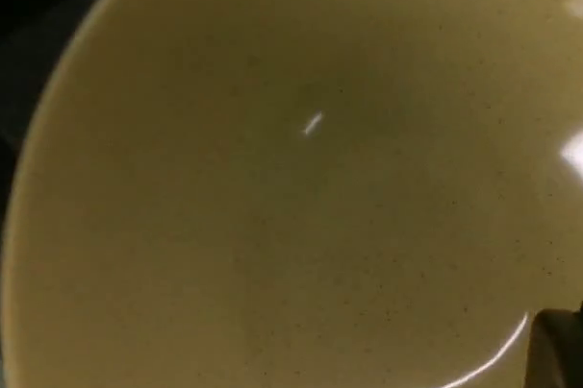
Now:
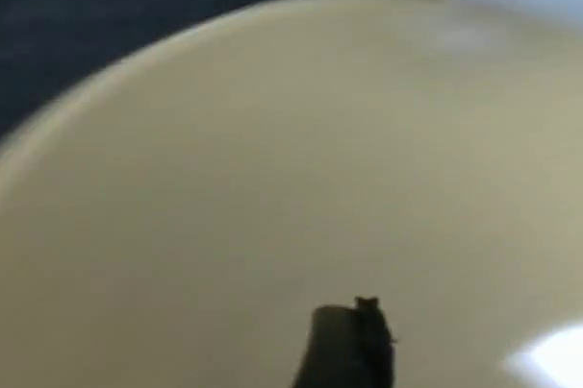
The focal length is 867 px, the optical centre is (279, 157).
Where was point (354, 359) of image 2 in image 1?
on the gripper
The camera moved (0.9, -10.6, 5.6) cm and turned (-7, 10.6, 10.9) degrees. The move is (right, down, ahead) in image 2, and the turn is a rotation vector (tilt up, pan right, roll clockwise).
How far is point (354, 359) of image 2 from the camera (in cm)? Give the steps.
Match in image 1: it moves with the camera, so can't triangulate
Depth ≈ 9.7 cm
